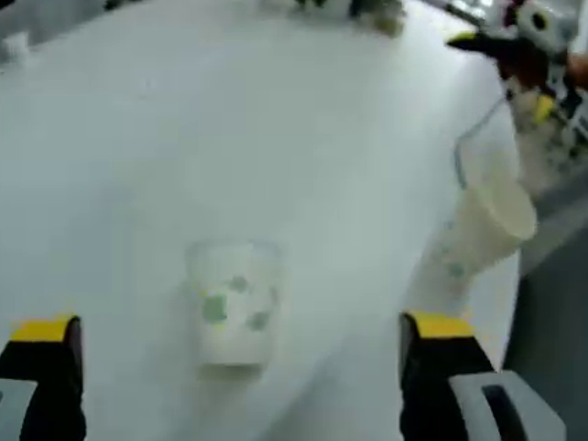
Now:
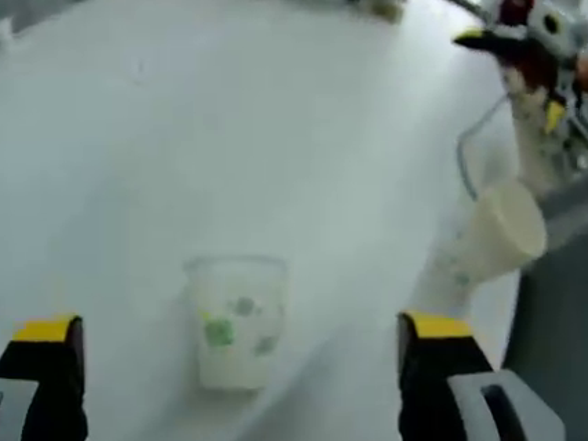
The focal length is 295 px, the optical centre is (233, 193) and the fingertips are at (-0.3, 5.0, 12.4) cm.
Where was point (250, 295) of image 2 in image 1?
[244, 276]
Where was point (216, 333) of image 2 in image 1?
[212, 313]
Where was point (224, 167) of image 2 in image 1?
[226, 173]
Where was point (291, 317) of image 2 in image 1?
[290, 315]
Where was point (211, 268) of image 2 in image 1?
[208, 253]
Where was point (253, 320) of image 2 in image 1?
[246, 299]
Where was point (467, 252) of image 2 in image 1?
[458, 241]
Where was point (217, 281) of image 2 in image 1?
[213, 265]
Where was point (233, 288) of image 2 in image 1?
[229, 271]
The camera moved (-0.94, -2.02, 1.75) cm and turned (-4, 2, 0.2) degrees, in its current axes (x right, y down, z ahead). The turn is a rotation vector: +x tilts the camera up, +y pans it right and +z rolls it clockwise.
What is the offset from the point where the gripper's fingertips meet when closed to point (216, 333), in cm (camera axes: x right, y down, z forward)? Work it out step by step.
Same point in image 1: (212, 313)
Lens distortion: too large to triangulate
Depth ≈ 16.9 cm
Right of the camera ≈ -1.1 cm
Down from the camera ≈ 8.8 cm
Offset = (right, down, depth) - fingertips = (-1.1, 8.8, 16.9) - (-0.3, 5.0, 12.4) = (-0.8, 3.8, 4.5) cm
Is that point where the fingertips would close? no
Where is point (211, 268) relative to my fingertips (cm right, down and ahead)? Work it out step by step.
Same point in image 1: (208, 253)
Lens distortion: small
With the camera's turn undone = (208, 253) rotated by (4, -2, -0.2) degrees = (198, 232)
Disparity in y = 232 - 268 = -36 px
Pixels from centre = 232 - 193 = 39 px
Depth = (focal length · move down - pixels from centre · move ahead) / disparity = (295 · (-2.02) - 39 · 1.75) / (-36) = (-595.9 - 68.25) / (-36) = -664.15 / (-36) = 18.4 cm
Right of the camera = (x - centre x) · depth / focal length = (211 - 233) · 18.4 / 295 = -1.4 cm
Down from the camera = (y - centre y) · depth / focal length = (268 - 193) · 18.4 / 295 = 4.7 cm
Offset = (right, down, depth) - fingertips = (-1.4, 4.7, 18.4) - (-0.3, 5.0, 12.4) = (-1.1, -0.3, 6.0) cm
Is that point where the fingertips would close? no
